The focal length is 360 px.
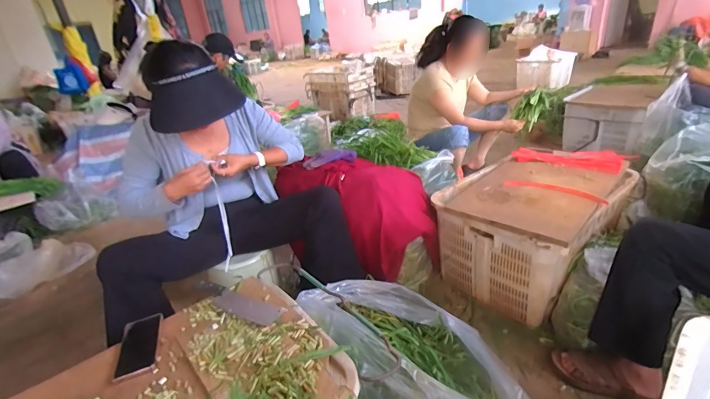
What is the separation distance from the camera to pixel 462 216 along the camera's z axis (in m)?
1.15

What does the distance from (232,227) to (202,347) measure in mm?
560

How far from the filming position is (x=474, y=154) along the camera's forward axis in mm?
2135

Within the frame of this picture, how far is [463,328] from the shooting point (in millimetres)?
948

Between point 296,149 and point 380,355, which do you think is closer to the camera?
point 380,355

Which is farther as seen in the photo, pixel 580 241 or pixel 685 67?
pixel 685 67

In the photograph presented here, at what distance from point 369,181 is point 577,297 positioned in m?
0.70

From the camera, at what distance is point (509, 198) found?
117.8 cm

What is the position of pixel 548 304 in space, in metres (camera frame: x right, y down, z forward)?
(0.603, 0.327, 1.134)

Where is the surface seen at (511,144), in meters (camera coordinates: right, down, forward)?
(1.009, -0.358, 2.352)

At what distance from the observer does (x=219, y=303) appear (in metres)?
0.86

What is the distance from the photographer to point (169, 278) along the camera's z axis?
46.13 inches

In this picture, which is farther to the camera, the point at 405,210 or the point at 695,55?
the point at 695,55

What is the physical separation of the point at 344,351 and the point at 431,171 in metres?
0.96

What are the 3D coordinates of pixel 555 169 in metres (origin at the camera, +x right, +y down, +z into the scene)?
(0.735, -0.111, 1.338)

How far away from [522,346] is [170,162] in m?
1.23

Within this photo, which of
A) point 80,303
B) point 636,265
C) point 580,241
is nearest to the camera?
point 636,265

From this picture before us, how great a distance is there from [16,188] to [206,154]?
1.87m

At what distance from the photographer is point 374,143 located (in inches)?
66.59

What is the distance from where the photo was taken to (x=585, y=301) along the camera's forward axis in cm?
102.1

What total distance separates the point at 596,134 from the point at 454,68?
3.499 feet

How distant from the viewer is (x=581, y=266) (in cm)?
109.2

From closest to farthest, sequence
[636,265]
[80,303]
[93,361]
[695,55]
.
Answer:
[93,361]
[636,265]
[80,303]
[695,55]
